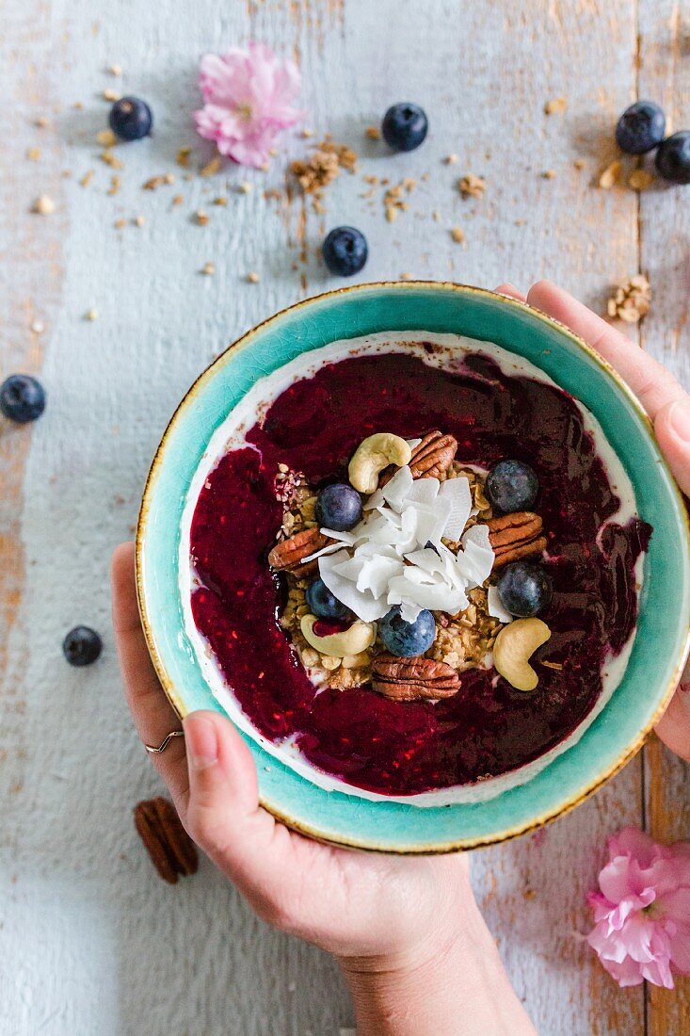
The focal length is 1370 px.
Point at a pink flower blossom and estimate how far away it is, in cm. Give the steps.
Location: (247, 102)
Edges: (237, 162), (257, 43)
Apparent span = √((257 − 237)² + (162 − 43)²) = 121 px
Actual span ≈ 4.0 cm
Distance = focal length × actual span / apparent span = 1370 × 4.0 / 121 = 45.3 cm
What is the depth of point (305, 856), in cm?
38.2
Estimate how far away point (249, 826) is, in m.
0.366
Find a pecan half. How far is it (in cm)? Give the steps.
Location: (413, 677)
Edges: (373, 673), (459, 683)
Apparent span = √((459 − 373)² + (683 − 673)²) = 87 px
Actual span ≈ 2.6 cm
Distance = focal length × actual span / apparent span = 1370 × 2.6 / 87 = 40.9 cm
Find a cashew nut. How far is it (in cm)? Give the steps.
Location: (519, 651)
Edges: (512, 685), (527, 619)
Apparent span = √((527 − 512)² + (685 − 619)²) = 68 px
Actual span ≈ 2.0 cm
Distance = focal length × actual span / apparent span = 1370 × 2.0 / 68 = 40.3 cm
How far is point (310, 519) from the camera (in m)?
0.416
